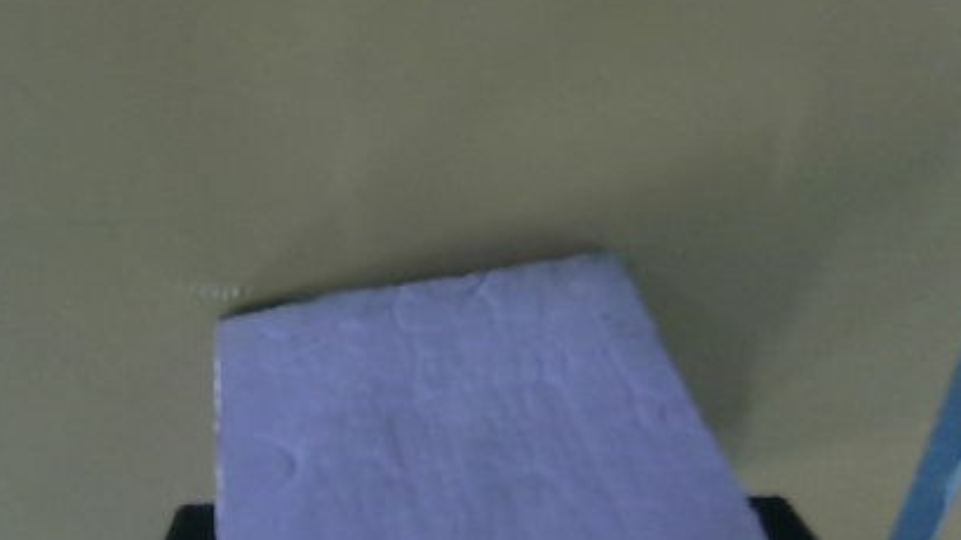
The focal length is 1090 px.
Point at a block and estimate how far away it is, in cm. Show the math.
Pixel: (466, 496)
Edges: (217, 487), (738, 487)
Span in pixels = 738 − 217 = 521 px
True span ≈ 6.2 cm
Distance from the camera = focal length × true span / span in pixels = 1090 × 6.2 / 521 = 13.0 cm
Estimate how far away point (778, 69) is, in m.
0.16
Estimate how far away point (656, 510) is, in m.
0.12
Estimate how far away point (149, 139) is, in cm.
14.9
